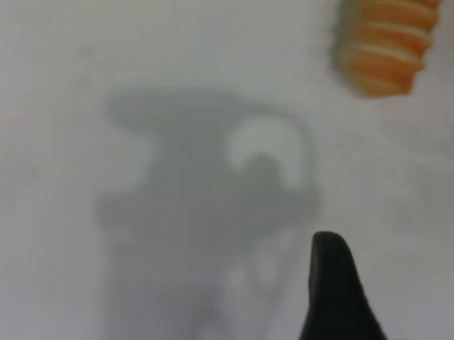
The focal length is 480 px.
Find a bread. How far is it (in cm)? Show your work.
Pixel: (389, 21)
Opposite edges: (342, 20), (429, 32)
Apparent size = √((429 - 342)² + (32 - 20)²) = 88 px
True size ≈ 5.9 cm
Distance from the camera = focal length · true size / apparent size = 480 · 5.9 / 88 = 32.2 cm
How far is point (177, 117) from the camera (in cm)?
35.1
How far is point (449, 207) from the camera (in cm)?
36.6
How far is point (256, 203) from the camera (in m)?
0.356
